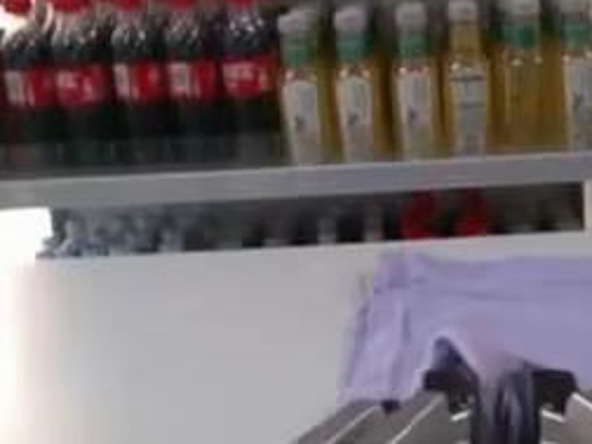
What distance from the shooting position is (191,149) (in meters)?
1.06

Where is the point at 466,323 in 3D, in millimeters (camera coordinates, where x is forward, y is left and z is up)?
(366, -82, -49)

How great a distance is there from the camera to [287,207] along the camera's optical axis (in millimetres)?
1293

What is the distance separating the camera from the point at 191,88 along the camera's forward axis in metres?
1.03

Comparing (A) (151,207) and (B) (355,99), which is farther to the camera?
(A) (151,207)

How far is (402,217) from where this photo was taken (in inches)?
44.72

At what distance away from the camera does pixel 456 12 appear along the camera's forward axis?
0.96m

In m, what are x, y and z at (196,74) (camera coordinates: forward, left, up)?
(1.024, 0.122, 0.190)

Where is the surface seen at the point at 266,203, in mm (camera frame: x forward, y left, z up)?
(1291, 42, 32)

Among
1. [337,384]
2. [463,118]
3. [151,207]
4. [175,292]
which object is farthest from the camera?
[151,207]

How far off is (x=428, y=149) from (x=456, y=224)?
0.515 ft

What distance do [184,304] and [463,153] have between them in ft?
2.10

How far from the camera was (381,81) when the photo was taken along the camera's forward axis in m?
1.01

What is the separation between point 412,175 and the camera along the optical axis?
0.99 metres

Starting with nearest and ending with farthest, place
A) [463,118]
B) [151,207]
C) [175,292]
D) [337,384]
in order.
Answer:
[337,384] → [175,292] → [463,118] → [151,207]

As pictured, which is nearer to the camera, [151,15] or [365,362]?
[365,362]

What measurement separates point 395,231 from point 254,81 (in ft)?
1.10

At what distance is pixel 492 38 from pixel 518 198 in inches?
11.92

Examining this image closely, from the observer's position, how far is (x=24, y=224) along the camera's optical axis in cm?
153.0

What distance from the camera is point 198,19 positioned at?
1.02m

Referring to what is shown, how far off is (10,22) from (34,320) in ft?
2.51

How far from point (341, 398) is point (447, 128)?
0.73 metres
